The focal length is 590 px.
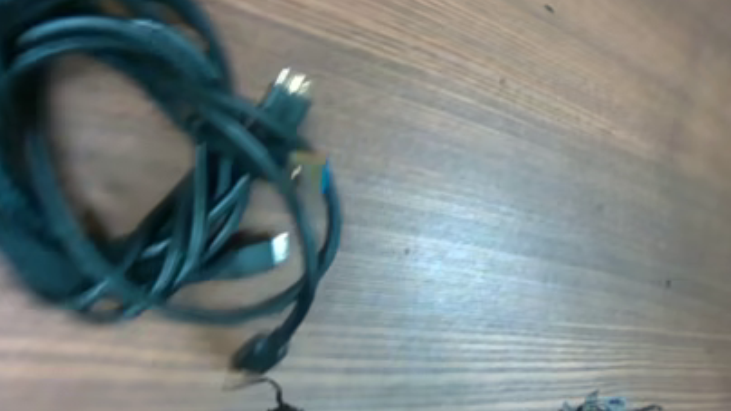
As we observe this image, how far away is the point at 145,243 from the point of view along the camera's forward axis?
21.9cm

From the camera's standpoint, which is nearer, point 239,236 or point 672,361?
point 239,236

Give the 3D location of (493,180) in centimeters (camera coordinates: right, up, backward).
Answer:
(7.0, 1.4, -31.7)

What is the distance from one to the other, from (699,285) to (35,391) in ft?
1.428

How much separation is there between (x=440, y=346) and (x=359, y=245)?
7.6cm

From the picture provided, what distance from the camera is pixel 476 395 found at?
1.056 ft

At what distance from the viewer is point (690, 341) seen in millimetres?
432

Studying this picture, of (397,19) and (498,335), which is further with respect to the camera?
(498,335)

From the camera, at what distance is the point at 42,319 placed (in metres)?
0.218

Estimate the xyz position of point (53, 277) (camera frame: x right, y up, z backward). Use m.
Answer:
(-0.102, -0.024, -0.208)

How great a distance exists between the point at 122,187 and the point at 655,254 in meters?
0.345

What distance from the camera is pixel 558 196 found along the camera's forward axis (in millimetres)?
344

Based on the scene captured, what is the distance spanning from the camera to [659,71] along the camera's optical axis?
38.6 cm

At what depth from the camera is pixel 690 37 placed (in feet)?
1.318

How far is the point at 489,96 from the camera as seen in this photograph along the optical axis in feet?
1.023

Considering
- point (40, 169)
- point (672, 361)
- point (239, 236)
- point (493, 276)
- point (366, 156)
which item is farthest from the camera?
point (672, 361)

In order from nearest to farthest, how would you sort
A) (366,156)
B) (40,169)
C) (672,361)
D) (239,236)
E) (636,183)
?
(40,169)
(239,236)
(366,156)
(636,183)
(672,361)

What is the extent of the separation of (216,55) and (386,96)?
0.080 m

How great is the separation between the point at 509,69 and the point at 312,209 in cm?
13.7

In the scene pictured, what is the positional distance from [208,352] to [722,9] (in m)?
0.433

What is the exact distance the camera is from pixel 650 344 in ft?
1.328

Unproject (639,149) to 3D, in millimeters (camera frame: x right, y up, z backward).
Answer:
(187, 39, -382)

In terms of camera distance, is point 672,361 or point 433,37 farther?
point 672,361
